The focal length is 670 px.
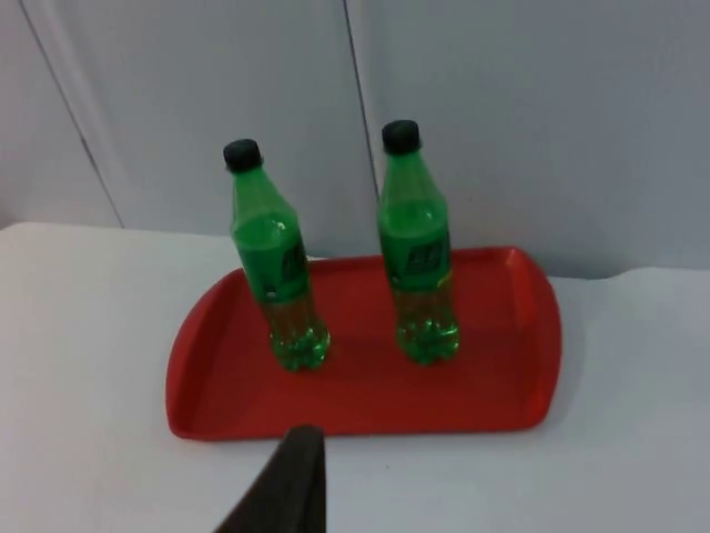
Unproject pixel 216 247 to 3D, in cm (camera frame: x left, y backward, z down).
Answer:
(18.1, -89.7, -5.1)

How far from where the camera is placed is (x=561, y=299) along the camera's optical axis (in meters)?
0.698

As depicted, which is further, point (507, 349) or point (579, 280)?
point (579, 280)

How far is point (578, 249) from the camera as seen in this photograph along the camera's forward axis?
2.393 feet

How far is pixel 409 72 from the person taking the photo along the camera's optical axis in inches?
26.09

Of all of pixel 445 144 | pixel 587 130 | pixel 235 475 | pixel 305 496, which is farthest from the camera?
pixel 445 144

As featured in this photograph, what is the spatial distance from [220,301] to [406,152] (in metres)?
0.329

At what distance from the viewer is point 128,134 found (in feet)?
2.794

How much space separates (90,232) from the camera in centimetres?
99.0

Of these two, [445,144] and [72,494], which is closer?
[72,494]

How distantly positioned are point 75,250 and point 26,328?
6.47 inches

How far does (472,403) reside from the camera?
608 millimetres

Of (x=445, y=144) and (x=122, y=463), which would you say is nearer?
(x=122, y=463)

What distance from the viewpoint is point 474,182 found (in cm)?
71.9

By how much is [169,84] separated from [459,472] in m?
0.532

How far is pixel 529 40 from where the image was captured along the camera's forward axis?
601mm

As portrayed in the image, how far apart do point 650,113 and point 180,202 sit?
57.7cm

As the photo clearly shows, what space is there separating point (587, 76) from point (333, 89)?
0.823 ft

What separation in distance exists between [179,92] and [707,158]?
55.4 cm

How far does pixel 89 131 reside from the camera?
872 millimetres

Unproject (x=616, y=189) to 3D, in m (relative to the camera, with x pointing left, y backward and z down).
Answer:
(-0.257, -0.667, -0.095)

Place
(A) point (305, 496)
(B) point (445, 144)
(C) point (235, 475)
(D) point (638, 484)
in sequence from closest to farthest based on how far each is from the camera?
1. (A) point (305, 496)
2. (D) point (638, 484)
3. (C) point (235, 475)
4. (B) point (445, 144)

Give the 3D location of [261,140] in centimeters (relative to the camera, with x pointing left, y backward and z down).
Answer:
(10.7, -78.4, -16.9)
